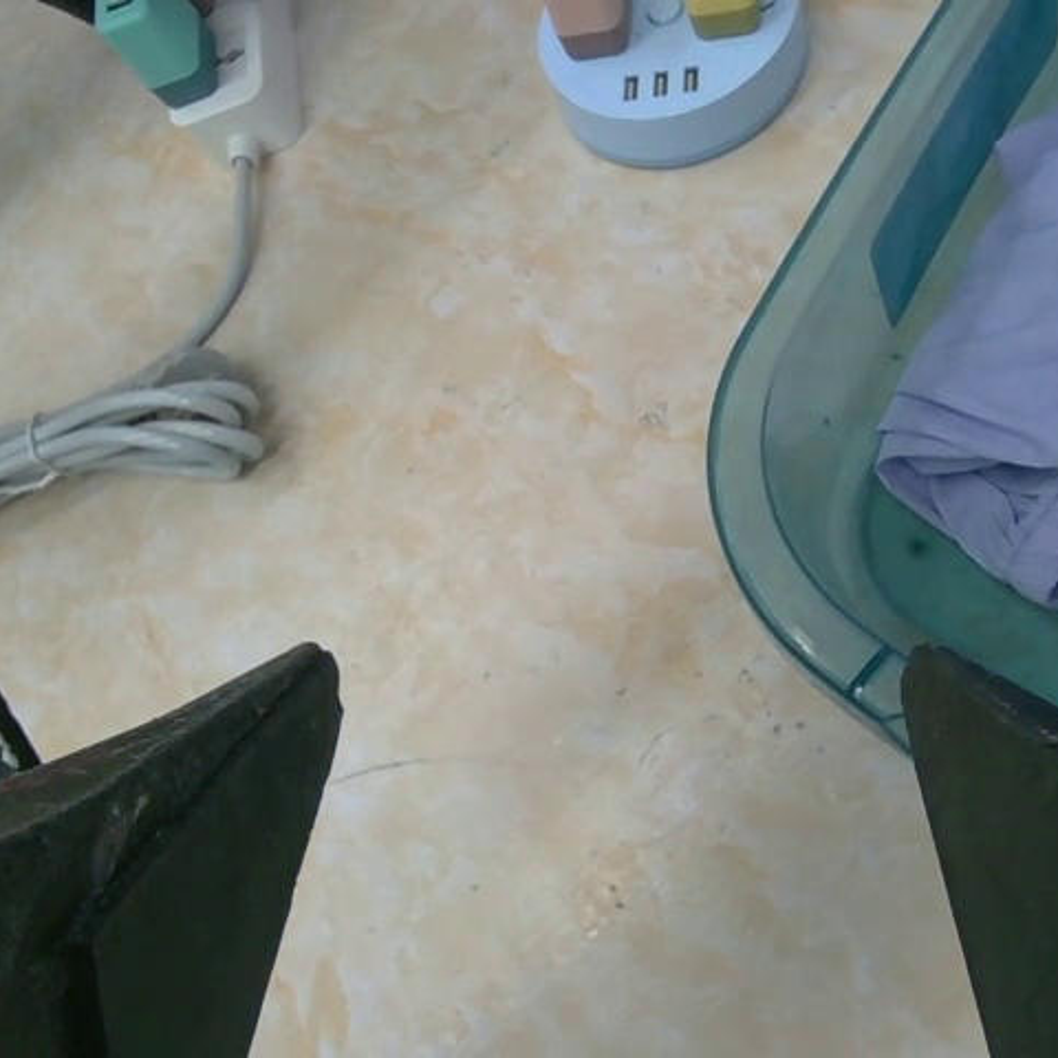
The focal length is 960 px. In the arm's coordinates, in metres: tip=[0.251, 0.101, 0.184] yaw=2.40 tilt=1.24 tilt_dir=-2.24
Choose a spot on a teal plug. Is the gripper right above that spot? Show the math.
Teal plug: pixel (159, 49)
Where the gripper would land: (752, 785)
Gap right in the picture ≈ -0.232 m
Gap up in the picture ≈ 0.300 m
Picture right, in the arm's axes = (cos(yaw), sin(yaw)) = (cos(2.40), sin(2.40)) = (-0.737, 0.675)
Picture up, in the arm's axes = (-sin(yaw), cos(yaw)) = (-0.675, -0.737)
Move = gap right * picture right + gap up * picture up = -0.232 * (-0.737, 0.675) + 0.300 * (-0.675, -0.737) = (-0.032, -0.378) m
Goal = tip + move = (0.251, 0.101) + (-0.032, -0.378) = (0.219, -0.277) m
Distance to move = sqrt((-0.032)^2 + (-0.378)^2) = 0.379 m
Lined up (within 0.02 m)? 0.379 >= 0.02, so no
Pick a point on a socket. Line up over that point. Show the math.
Socket: pixel (250, 109)
Where the gripper would land: (752, 785)
Gap right in the picture ≈ -0.211 m
Gap up in the picture ≈ 0.297 m
Picture right, in the arm's axes = (cos(yaw), sin(yaw)) = (cos(2.40), sin(2.40)) = (-0.737, 0.675)
Picture up, in the arm's axes = (-sin(yaw), cos(yaw)) = (-0.675, -0.737)
Move = gap right * picture right + gap up * picture up = -0.211 * (-0.737, 0.675) + 0.297 * (-0.675, -0.737) = (-0.045, -0.361) m
Goal = tip + move = (0.251, 0.101) + (-0.045, -0.361) = (0.206, -0.260) m
Distance to move = sqrt((-0.045)^2 + (-0.361)^2) = 0.364 m
Already lined up (within 0.02 m)? 0.364 >= 0.02, so no
